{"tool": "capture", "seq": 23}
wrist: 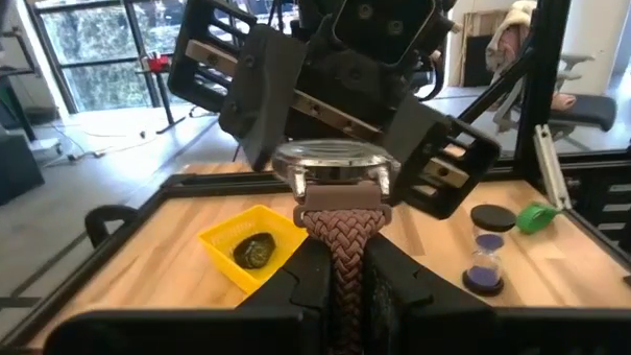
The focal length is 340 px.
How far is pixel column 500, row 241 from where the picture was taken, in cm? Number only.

37.7

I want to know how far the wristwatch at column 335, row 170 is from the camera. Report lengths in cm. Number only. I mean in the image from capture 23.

9.3

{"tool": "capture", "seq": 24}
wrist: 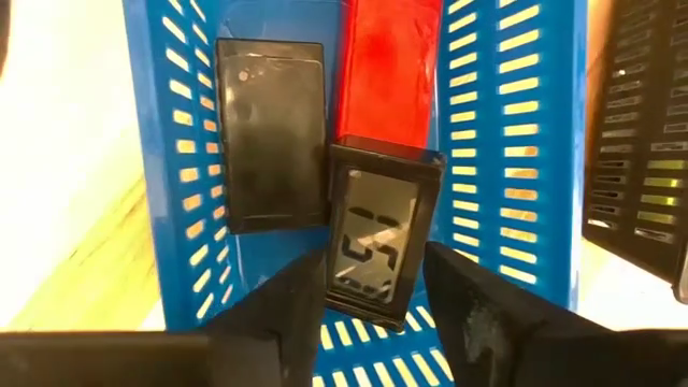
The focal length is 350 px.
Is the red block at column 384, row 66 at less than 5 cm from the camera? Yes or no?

No

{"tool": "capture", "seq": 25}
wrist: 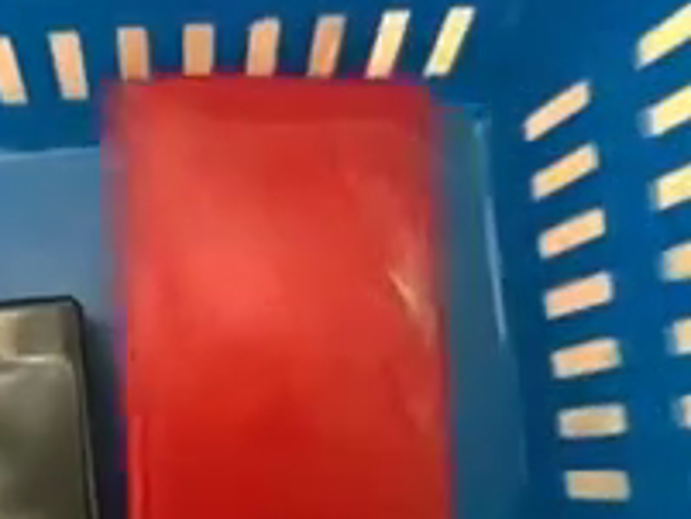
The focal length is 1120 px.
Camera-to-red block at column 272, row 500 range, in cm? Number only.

10.9

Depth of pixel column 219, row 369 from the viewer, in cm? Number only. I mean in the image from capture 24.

3.6

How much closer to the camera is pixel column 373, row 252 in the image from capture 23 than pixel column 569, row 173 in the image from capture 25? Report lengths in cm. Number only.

4.1

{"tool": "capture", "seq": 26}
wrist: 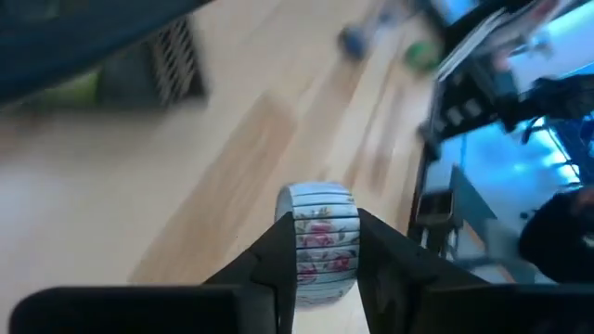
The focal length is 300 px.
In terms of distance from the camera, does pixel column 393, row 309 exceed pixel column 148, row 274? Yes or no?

No

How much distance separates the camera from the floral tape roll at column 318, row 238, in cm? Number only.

8.9

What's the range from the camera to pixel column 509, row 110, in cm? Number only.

67.1

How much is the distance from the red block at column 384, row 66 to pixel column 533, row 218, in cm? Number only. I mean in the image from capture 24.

7.2

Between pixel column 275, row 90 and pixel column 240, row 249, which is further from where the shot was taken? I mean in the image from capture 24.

pixel column 240, row 249

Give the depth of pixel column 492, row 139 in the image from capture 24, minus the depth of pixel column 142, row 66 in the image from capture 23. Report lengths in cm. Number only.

-420.3

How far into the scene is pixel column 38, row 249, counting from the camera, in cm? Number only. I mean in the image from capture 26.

15.5

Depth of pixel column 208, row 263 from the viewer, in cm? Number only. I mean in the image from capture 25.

11.3

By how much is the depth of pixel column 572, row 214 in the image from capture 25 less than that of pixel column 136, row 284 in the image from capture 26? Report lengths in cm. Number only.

5.4

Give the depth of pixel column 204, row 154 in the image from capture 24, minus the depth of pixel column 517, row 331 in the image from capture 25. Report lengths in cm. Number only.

-4.0

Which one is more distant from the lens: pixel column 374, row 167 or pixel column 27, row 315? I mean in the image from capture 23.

pixel column 27, row 315

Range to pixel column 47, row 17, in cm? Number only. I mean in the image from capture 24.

10.8

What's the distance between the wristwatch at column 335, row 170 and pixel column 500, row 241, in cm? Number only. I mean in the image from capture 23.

35.6

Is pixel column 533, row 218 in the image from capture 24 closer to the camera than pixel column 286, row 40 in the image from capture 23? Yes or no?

Yes

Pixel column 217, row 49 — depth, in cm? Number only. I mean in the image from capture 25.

12.2

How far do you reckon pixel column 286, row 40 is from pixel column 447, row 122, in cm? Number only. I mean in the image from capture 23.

8.9

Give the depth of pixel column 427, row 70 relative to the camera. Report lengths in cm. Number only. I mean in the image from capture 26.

51.7

